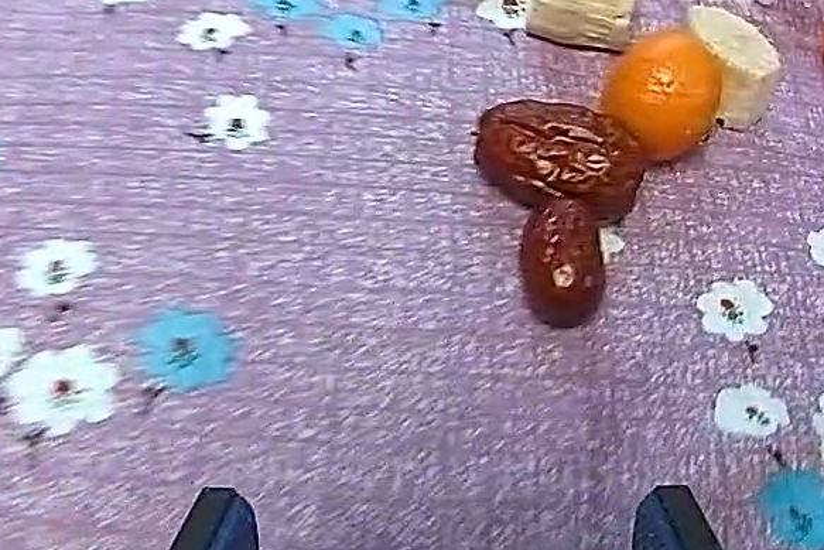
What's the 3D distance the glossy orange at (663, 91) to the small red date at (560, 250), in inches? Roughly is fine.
approx 2 inches

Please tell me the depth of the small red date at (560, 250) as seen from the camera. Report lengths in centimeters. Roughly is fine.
Somewhere near 20 centimeters.

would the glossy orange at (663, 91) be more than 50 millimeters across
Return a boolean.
false

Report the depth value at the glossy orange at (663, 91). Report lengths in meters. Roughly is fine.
It's roughly 0.22 meters from the lens.

